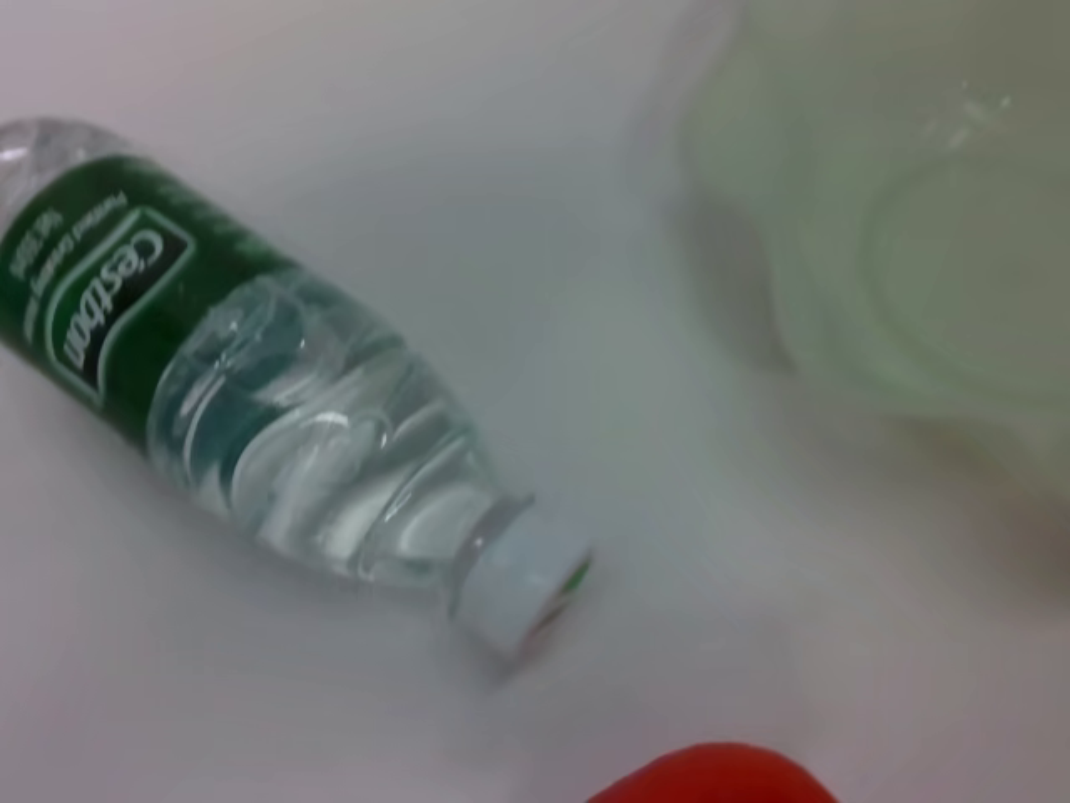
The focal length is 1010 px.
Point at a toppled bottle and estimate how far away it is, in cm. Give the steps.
Location: (251, 385)
Endpoints: (193, 495), (336, 288)
Size in the image = sqrt((336 - 193)**2 + (495 - 288)**2) = 252 px
Actual size ~ 5.8 cm
Depth = focal length * actual size / size in the image = 1010 * 5.8 / 252 = 23.2 cm
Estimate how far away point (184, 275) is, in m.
0.229
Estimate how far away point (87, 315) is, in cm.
22.9
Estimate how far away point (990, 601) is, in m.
0.269
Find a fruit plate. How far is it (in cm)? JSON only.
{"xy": [886, 218], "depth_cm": 31.9}
